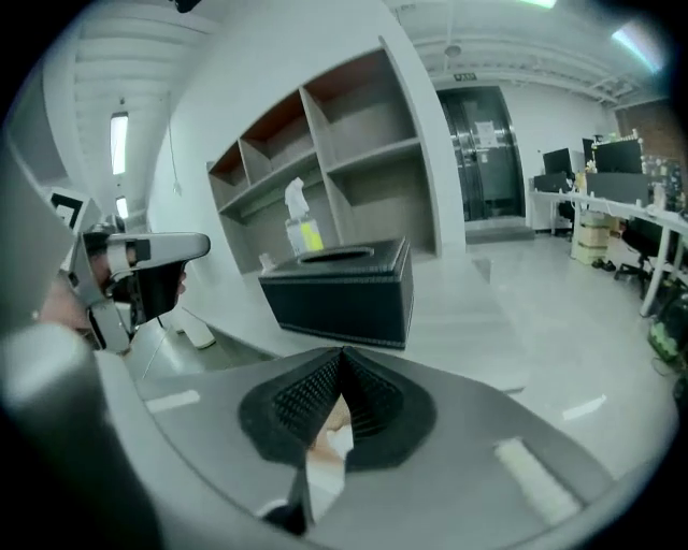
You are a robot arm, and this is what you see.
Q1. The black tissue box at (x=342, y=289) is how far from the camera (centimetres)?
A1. 16.5 cm.

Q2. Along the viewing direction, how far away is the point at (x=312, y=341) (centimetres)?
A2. 21.1 cm.

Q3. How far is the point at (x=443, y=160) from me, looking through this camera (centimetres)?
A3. 36.1 cm.

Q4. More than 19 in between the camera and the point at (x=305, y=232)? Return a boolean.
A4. False

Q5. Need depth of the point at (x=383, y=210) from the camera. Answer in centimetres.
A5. 48.5 cm.

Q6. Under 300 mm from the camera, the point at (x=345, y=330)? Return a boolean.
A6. True

